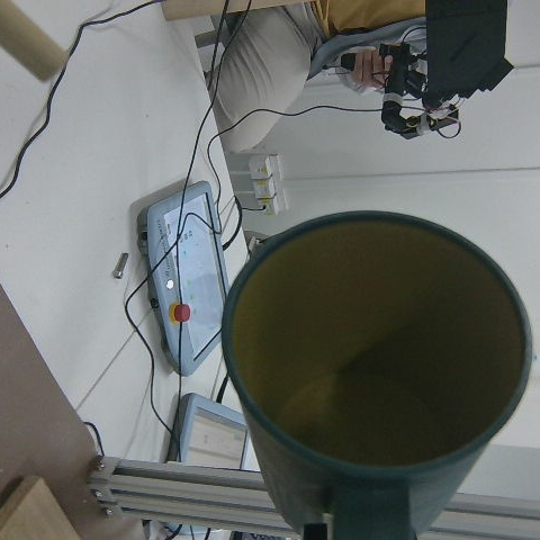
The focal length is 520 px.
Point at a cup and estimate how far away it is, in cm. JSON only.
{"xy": [377, 334], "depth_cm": 18.2}
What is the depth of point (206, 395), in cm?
102.4
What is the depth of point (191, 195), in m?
0.91
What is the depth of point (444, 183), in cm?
241.1
